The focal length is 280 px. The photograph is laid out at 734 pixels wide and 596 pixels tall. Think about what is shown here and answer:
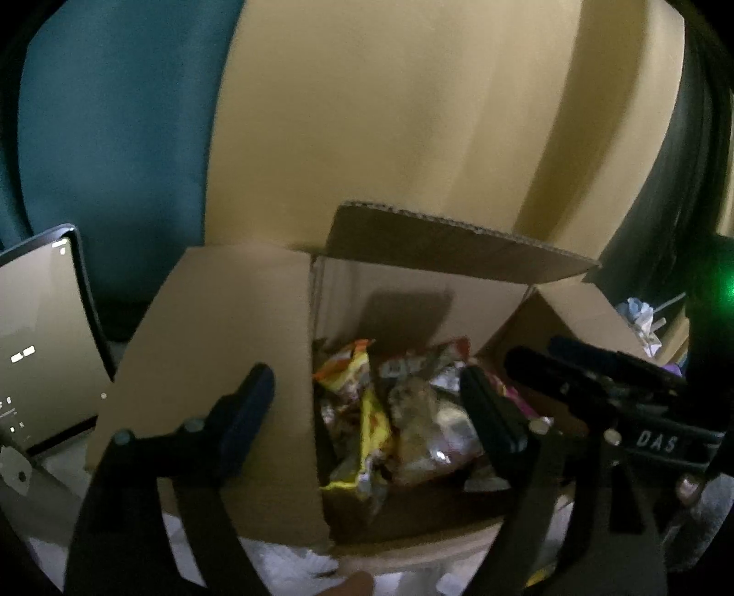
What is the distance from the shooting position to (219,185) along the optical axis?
181 millimetres

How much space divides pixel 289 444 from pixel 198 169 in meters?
0.239

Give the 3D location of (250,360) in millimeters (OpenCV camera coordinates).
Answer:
(-62, 34, 140)

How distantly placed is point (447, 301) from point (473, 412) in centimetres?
21.7

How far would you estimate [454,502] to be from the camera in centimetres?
19.0

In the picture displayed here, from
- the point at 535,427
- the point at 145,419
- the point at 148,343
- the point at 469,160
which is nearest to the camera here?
the point at 535,427

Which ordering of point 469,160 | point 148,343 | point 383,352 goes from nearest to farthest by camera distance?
point 148,343 < point 469,160 < point 383,352

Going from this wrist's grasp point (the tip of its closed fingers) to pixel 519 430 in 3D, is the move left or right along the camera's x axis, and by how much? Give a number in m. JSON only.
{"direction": "right", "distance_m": 0.048}

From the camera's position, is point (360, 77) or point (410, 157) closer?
point (360, 77)

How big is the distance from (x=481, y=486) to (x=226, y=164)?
0.318 m

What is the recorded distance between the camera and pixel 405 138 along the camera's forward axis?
18.3 centimetres

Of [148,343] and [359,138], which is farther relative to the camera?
[359,138]

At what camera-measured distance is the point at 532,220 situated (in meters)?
0.285

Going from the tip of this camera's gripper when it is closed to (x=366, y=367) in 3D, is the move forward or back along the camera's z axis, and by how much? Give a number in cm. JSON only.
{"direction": "forward", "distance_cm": 9.1}

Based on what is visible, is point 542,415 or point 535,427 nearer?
point 535,427

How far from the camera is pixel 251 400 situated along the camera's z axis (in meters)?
0.090

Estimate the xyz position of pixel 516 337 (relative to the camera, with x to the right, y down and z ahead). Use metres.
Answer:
(0.198, 0.053, 0.329)

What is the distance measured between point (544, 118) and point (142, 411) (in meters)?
0.413

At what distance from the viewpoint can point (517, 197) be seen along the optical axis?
28.2 centimetres

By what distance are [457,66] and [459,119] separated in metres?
0.046

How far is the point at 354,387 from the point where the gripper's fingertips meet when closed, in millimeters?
77

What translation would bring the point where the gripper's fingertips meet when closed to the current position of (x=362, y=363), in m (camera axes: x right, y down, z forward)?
(-0.002, 0.018, 0.090)

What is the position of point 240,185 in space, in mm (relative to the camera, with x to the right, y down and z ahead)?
(-94, -83, 185)

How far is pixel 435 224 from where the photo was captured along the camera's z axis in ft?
0.548

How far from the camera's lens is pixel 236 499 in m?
0.080

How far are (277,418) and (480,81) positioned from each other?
0.265 metres

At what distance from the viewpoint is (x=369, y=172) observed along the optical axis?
0.198 m
